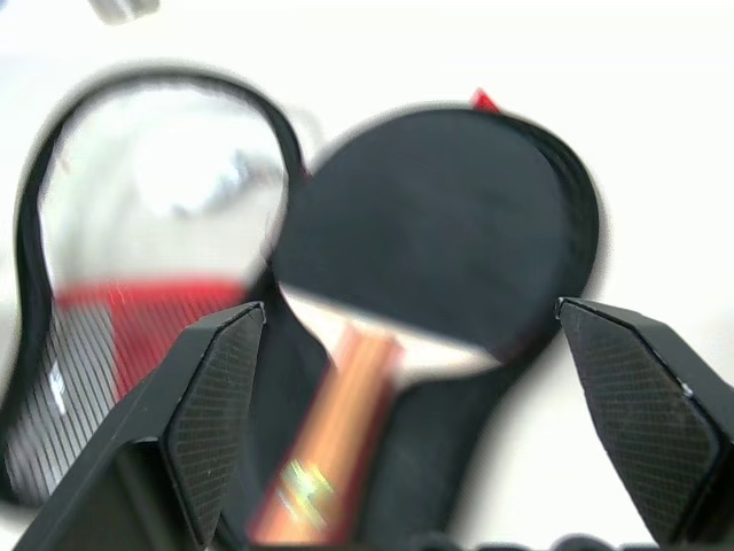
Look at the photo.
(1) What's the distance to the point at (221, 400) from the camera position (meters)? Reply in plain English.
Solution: The distance between the lens and the point at (221, 400) is 0.078 meters.
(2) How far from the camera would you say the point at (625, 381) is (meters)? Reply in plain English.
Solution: The estimated depth of the point at (625, 381) from the camera is 0.079 meters.
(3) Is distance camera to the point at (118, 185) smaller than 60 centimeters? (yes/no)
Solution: Yes
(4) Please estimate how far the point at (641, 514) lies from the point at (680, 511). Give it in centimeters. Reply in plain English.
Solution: As the crow flies, the point at (641, 514) to the point at (680, 511) is 1.1 centimeters.
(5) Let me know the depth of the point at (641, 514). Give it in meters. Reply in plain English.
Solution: Along the camera's viewing axis, the point at (641, 514) is 0.075 meters out.
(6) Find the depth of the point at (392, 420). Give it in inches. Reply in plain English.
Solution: Measured from the camera, the point at (392, 420) is 7.6 inches away.
